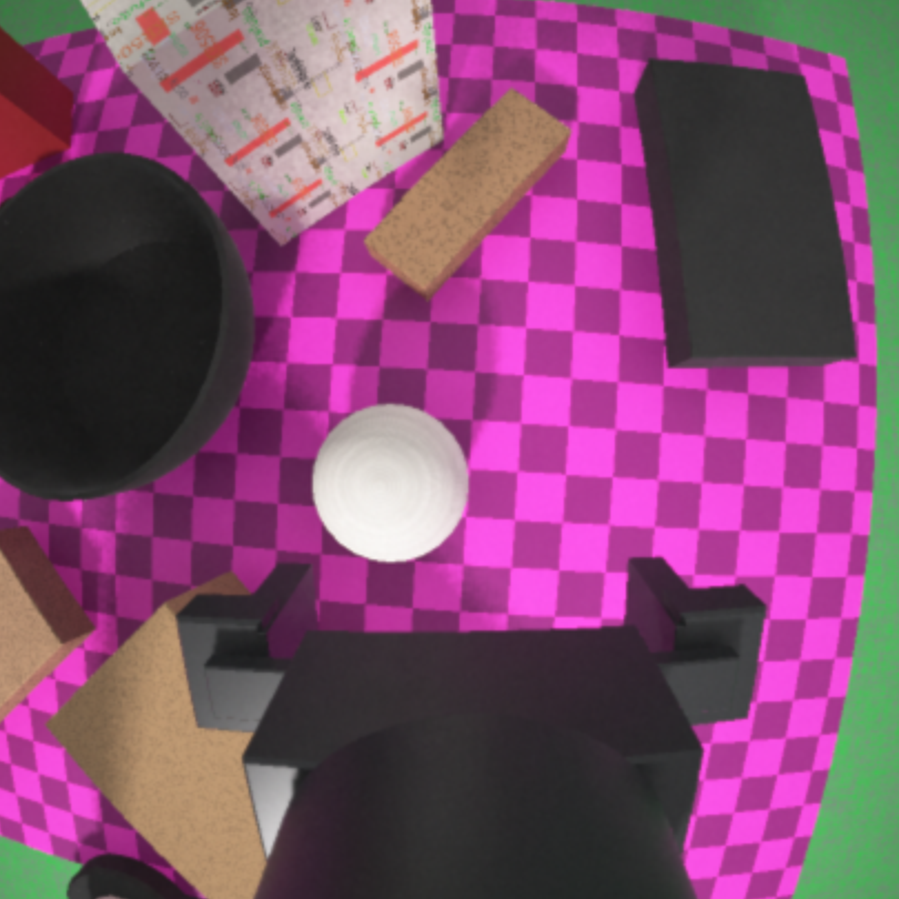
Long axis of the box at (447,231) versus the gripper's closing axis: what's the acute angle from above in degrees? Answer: 49°
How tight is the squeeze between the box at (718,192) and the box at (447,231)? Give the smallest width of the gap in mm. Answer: 41 mm
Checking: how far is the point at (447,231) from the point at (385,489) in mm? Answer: 124 mm
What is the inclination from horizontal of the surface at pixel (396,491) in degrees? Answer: 11°
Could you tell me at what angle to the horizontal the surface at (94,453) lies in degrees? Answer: 65°
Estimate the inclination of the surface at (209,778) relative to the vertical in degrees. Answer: 90°
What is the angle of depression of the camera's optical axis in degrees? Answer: 88°
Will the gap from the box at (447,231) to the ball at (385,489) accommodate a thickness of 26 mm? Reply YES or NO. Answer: YES
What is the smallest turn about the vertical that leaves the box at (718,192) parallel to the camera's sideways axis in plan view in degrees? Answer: 87°
